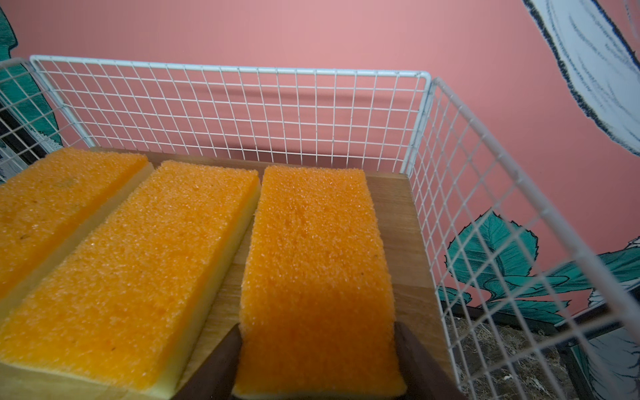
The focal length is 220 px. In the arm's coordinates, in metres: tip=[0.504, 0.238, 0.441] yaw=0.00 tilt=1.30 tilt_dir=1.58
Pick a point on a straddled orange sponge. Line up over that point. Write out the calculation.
Straddled orange sponge: at (318, 314)
Going straight down, the gripper lands at: (314, 335)
Error right in the picture ≈ 0.002 m
Error up in the picture ≈ 0.001 m
Picture right, in the arm's axes = (cos(yaw), sin(yaw)) = (cos(0.00), sin(0.00)) = (1.000, 0.000)
Picture up, in the arm's axes = (-sin(yaw), cos(yaw)) = (0.000, 1.000)
Move = error right × picture right + error up × picture up = 0.002 × (1.000, 0.000) + 0.001 × (0.000, 1.000) = (0.002, 0.001) m
New position = tip + move = (0.504, 0.238) + (0.002, 0.001) = (0.506, 0.239) m
Length of the move = √(0.002² + 0.001²) = 0.002 m
Lined up before moving (within 0.02 m)? 0.002 < 0.02, so yes
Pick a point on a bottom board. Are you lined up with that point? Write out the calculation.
Bottom board: at (396, 195)
Going straight down, the gripper lands at: (314, 335)
Error right in the picture ≈ 0.061 m
Error up in the picture ≈ 0.093 m
Picture right, in the arm's axes = (cos(yaw), sin(yaw)) = (cos(0.00), sin(0.00)) = (1.000, 0.000)
Picture up, in the arm's axes = (-sin(yaw), cos(yaw)) = (0.000, 1.000)
Move = error right × picture right + error up × picture up = 0.061 × (1.000, 0.000) + 0.093 × (0.000, 1.000) = (0.061, 0.093) m
New position = tip + move = (0.504, 0.238) + (0.061, 0.093) = (0.565, 0.331) m
Length of the move = √(0.061² + 0.093²) = 0.111 m
Lined up (within 0.02 m)? 0.111 ≥ 0.02, so no
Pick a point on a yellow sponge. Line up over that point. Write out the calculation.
Yellow sponge: at (56, 200)
Going straight down, the gripper lands at: (314, 335)
Error right in the picture ≈ -0.152 m
Error up in the picture ≈ 0.066 m
Picture right, in the arm's axes = (cos(yaw), sin(yaw)) = (cos(0.00), sin(0.00)) = (1.000, 0.000)
Picture up, in the arm's axes = (-sin(yaw), cos(yaw)) = (0.000, 1.000)
Move = error right × picture right + error up × picture up = -0.152 × (1.000, 0.000) + 0.066 × (0.000, 1.000) = (-0.152, 0.066) m
New position = tip + move = (0.504, 0.238) + (-0.152, 0.066) = (0.352, 0.304) m
Length of the move = √((-0.152)² + 0.066²) = 0.166 m
Lined up before moving (within 0.02 m)? 0.166 ≥ 0.02, so no
